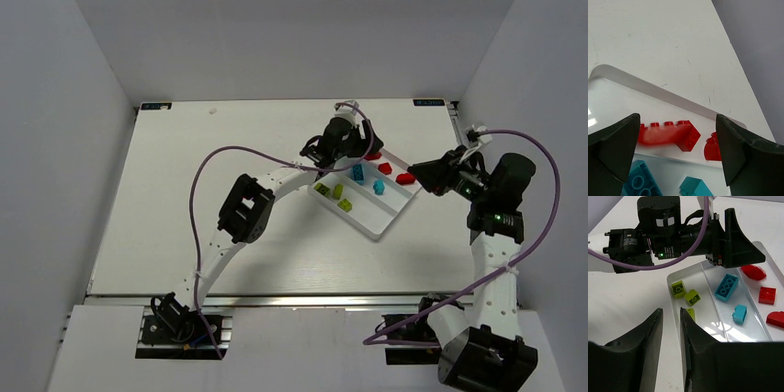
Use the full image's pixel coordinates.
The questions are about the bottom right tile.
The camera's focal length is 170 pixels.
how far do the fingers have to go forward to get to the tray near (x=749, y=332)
8.9 cm.
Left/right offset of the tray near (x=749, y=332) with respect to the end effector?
Right 15.9 cm.
